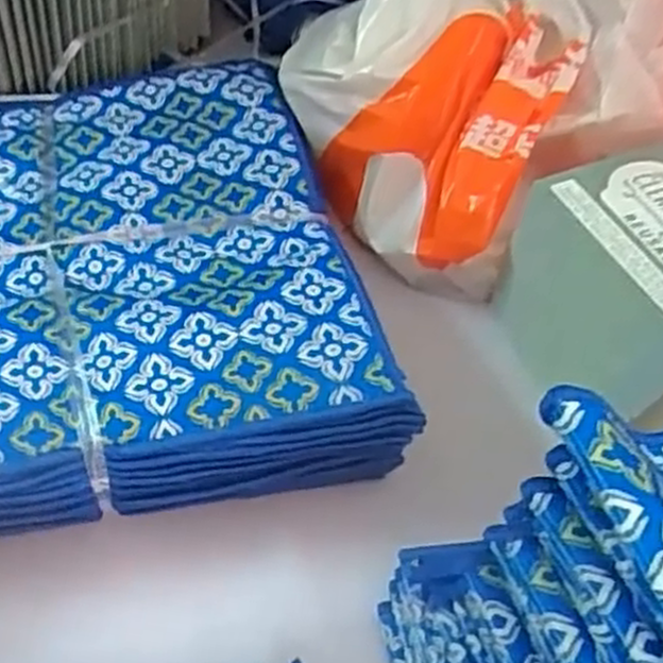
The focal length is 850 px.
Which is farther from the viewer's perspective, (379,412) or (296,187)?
(296,187)

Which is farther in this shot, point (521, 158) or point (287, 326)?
point (521, 158)

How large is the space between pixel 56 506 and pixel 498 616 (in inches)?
7.90

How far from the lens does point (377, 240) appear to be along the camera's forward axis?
1.634ft

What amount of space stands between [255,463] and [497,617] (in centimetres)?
13.5

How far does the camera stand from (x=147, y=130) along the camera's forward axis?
0.525 meters

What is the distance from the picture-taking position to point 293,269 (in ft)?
1.448

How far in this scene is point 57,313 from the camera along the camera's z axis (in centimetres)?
41.2

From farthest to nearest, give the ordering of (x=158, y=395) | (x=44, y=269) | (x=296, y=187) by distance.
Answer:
(x=296, y=187)
(x=44, y=269)
(x=158, y=395)

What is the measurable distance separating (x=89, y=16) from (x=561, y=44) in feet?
0.947

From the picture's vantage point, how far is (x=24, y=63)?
0.571 meters

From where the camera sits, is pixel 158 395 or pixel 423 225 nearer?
pixel 158 395

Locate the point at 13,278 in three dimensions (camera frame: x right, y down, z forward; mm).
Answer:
(-169, -28, 438)

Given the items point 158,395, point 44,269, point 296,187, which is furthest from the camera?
point 296,187

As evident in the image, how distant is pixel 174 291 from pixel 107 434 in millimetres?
91

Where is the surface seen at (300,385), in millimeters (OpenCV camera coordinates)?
(-15, 25, 389)

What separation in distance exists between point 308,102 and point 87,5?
17.2cm

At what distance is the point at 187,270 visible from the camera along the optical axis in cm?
44.7

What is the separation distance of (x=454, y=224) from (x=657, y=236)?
0.319 feet

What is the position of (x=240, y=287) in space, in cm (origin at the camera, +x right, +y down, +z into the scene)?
(-4.7, -2.2, 43.1)

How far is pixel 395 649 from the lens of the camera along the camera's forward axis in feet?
1.191

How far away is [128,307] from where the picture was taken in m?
0.419

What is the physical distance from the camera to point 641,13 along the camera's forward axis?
1.531 feet
